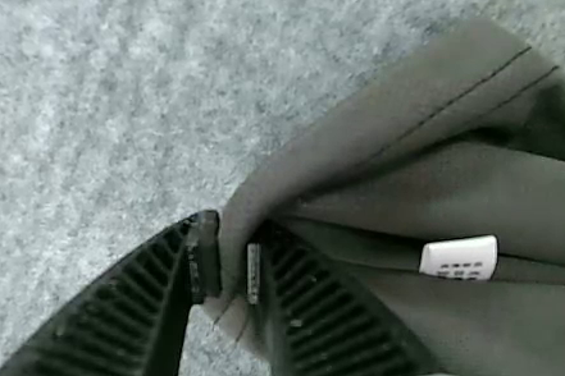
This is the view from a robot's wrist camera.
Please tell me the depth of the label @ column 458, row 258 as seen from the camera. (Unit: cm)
14.2
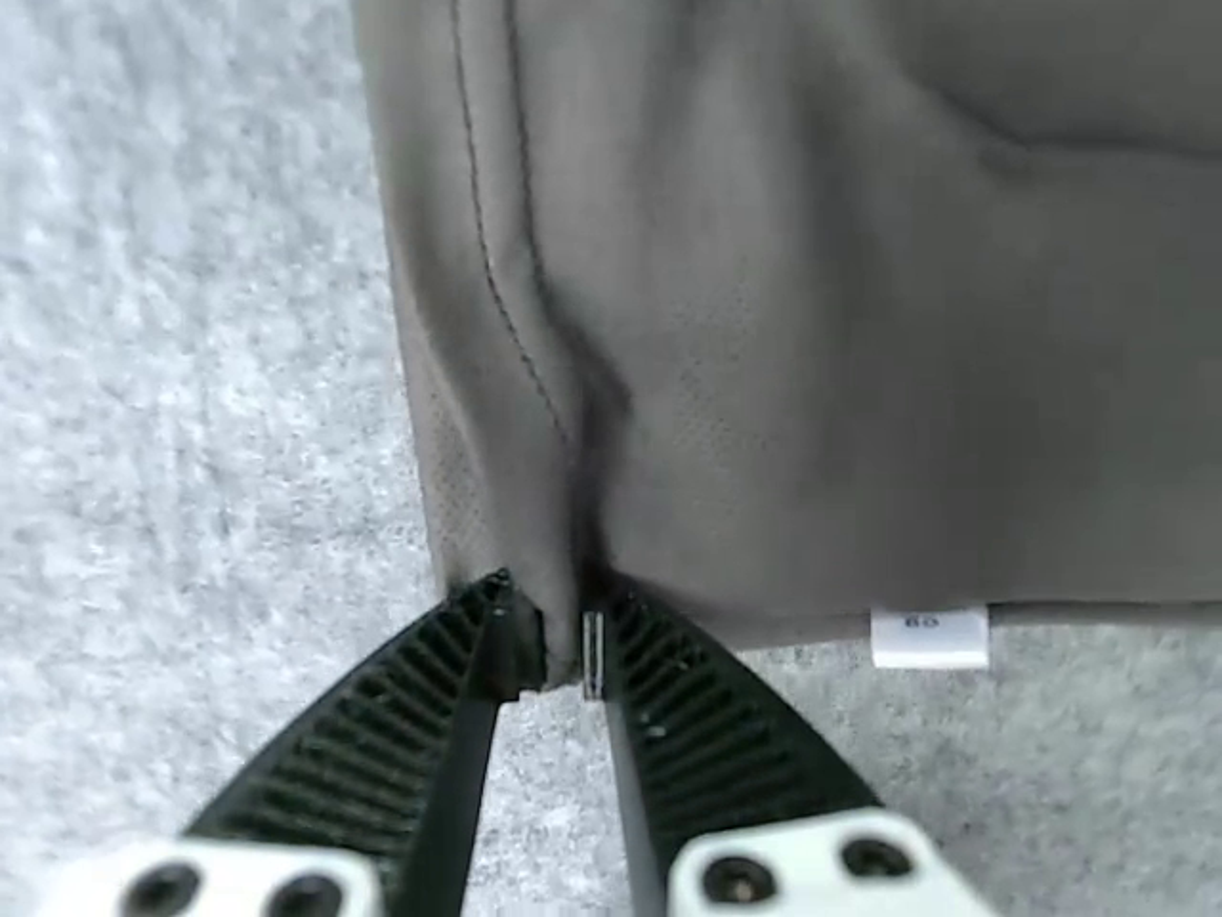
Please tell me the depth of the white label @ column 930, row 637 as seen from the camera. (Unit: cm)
13.8
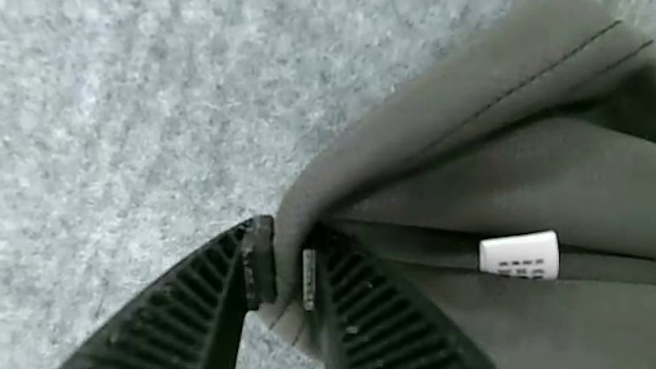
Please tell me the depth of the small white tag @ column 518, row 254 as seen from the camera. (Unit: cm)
13.5
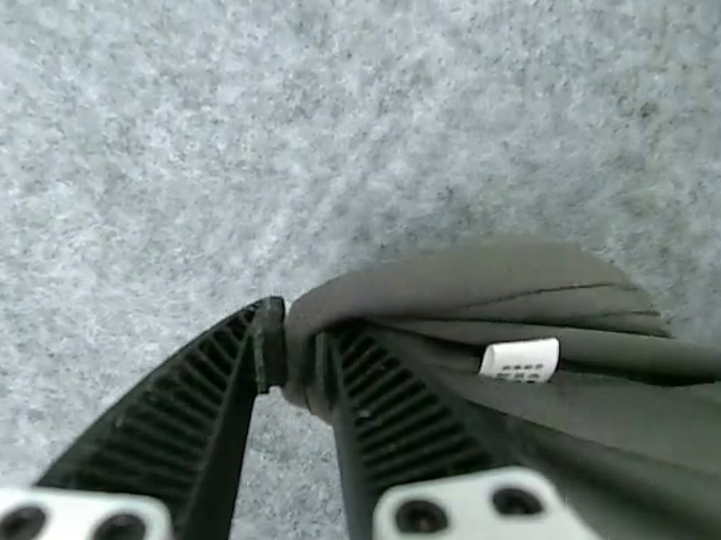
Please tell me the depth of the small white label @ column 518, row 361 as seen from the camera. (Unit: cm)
14.0
